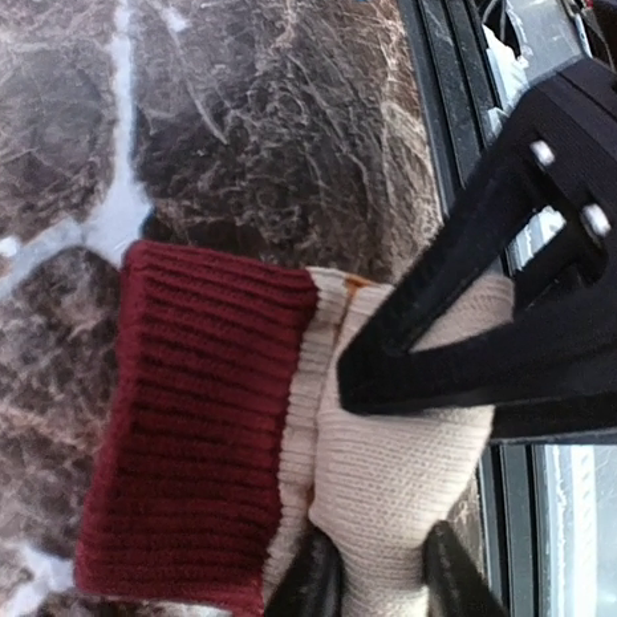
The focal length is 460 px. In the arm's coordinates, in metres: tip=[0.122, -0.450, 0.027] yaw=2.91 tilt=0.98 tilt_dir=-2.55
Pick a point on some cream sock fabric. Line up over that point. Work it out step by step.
Cream sock fabric: pixel (390, 474)
Where the gripper would land: (328, 524)
Offset right in the picture ≈ -0.010 m (measured parallel to the ground, though from here the point appears right of the landing spot)
Offset up in the picture ≈ 0.016 m
Picture right, in the arm's axes = (cos(yaw), sin(yaw)) = (cos(2.91), sin(2.91)) = (-0.973, 0.230)
Picture up, in the arm's axes = (-sin(yaw), cos(yaw)) = (-0.230, -0.973)
Move = offset right × picture right + offset up × picture up = -0.010 × (-0.973, 0.230) + 0.016 × (-0.230, -0.973) = (0.006, -0.018) m
Goal = tip + move = (0.122, -0.450) + (0.006, -0.018) = (0.128, -0.468) m
Length of the move = √(0.006² + (-0.018)²) = 0.019 m
Lined up before moving (within 0.02 m)? 0.019 < 0.02, so yes
